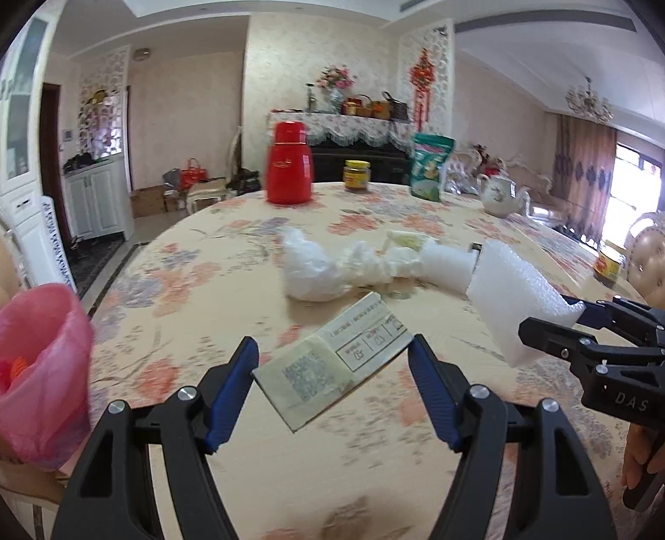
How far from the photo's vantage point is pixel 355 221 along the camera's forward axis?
612mm

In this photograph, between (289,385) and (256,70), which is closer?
(289,385)

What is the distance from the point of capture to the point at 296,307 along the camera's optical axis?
0.995 feet

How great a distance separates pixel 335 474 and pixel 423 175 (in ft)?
3.020

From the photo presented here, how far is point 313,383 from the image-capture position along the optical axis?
98mm

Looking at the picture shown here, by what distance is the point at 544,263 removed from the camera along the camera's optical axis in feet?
1.555

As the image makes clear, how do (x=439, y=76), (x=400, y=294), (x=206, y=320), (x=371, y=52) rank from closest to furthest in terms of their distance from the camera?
(x=206, y=320) → (x=400, y=294) → (x=439, y=76) → (x=371, y=52)

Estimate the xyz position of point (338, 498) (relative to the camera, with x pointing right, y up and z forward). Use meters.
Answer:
(0.003, -0.143, 0.120)

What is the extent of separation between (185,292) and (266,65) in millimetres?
2839

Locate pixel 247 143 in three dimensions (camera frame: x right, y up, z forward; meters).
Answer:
(-0.874, 1.311, 2.419)

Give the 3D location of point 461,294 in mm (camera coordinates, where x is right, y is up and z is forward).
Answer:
(183, -34, 346)

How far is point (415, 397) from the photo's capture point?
0.644 feet

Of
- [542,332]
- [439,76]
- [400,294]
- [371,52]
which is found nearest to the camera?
[542,332]

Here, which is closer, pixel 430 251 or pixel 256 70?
pixel 430 251

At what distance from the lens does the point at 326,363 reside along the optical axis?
10.3cm

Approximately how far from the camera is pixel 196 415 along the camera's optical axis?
6.6 centimetres

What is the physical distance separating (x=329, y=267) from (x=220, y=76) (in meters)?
4.150

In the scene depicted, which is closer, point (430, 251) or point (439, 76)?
point (430, 251)

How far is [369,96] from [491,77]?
92.14 inches

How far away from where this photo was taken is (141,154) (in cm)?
298.1

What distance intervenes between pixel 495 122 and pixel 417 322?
14.853 ft

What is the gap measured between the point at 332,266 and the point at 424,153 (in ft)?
2.513

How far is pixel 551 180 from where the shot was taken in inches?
149.91
